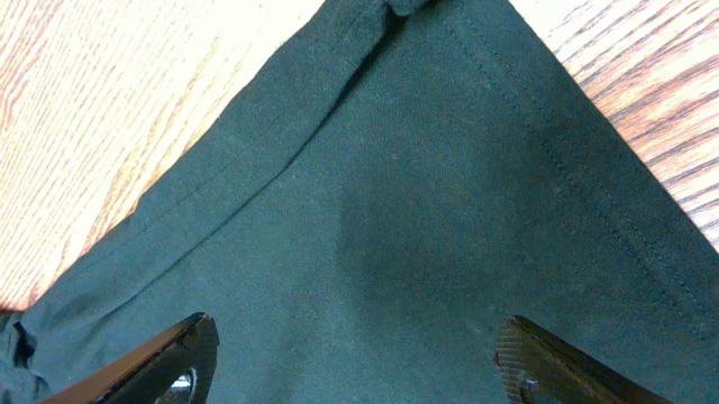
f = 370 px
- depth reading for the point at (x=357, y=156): 15 cm.
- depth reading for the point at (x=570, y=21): 12 cm.
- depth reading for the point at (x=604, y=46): 11 cm.
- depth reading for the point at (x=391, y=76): 14 cm.
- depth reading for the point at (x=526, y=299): 14 cm.
